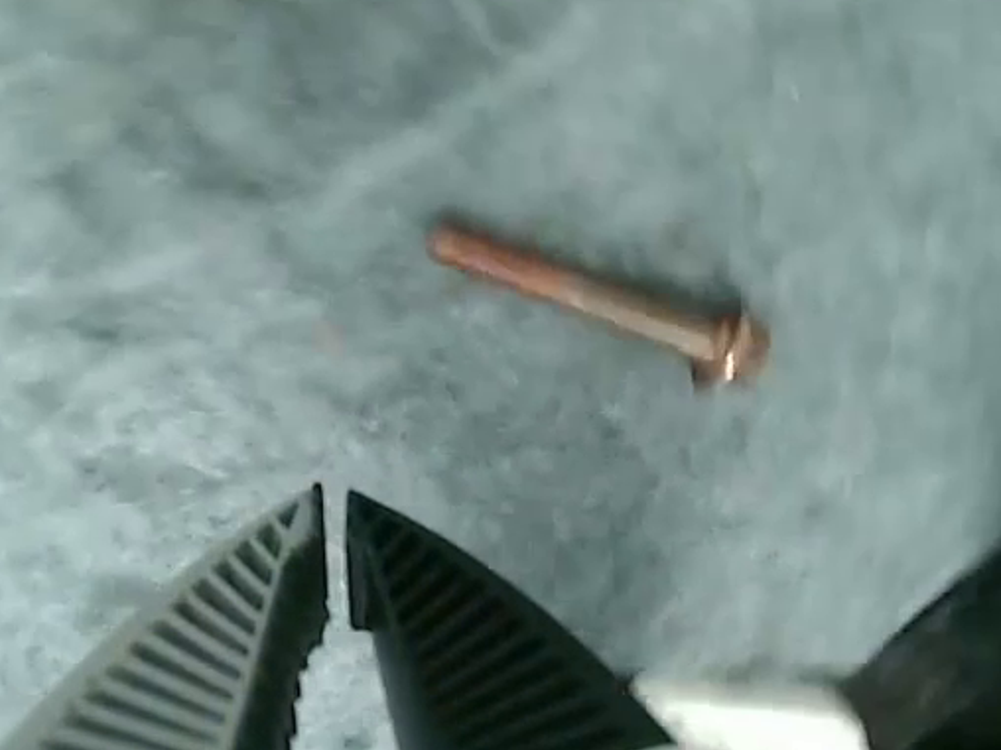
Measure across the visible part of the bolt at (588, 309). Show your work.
Actual size ≈ 6.9 cm
Endpoints: (472, 275), (763, 362)
Apparent size = √((763 − 472)² + (362 − 275)²) = 304 px
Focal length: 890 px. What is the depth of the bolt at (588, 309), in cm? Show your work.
Distance = focal length × actual size / apparent size = 890 × 6.9 / 304 = 20.2 cm
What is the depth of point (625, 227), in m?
0.193
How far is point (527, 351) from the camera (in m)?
0.204
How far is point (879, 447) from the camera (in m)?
0.215
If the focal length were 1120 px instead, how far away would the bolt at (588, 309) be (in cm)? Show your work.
Distance = focal length × actual size / apparent size = 1120 × 6.9 / 304 = 25.4 cm
